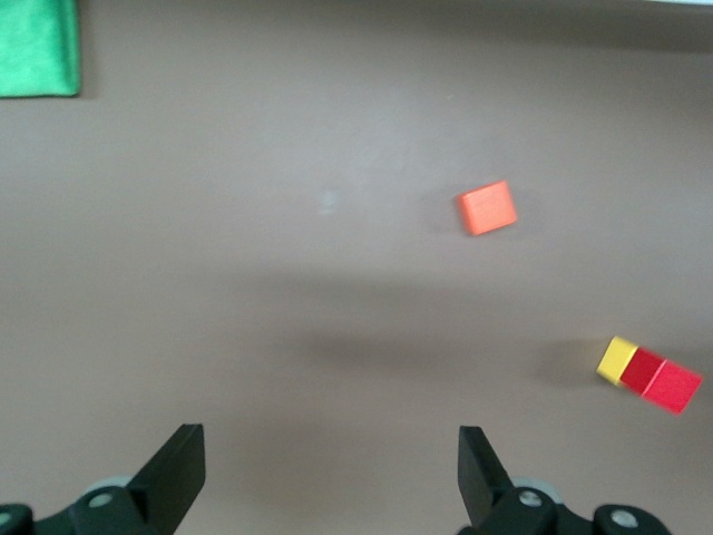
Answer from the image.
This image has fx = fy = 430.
Prompt: As the image shows it, is the yellow cube at [619, 351] left or right of the orange cube at [486, 206]? Format: JSON
Response: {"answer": "right"}

Prompt: The gripper's maximum opening is 140 millimeters. Is the orange cube at [486, 206] narrow enough to go between the fingers? Format: JSON
Response: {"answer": true}

Prompt: Which side of the image would the orange cube at [486, 206] move toward on its way to the red block at [644, 365], the left or the right? Format: JSON
Response: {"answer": "right"}

Prompt: Image-space vertical direction of the red block at [644, 365] relative to the orange cube at [486, 206]: up or down? Format: JSON
Response: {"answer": "down"}

Prompt: If the robot picked up the orange cube at [486, 206] and carried it over to the yellow cube at [619, 351], would it move up or down in the image? Format: JSON
Response: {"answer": "down"}

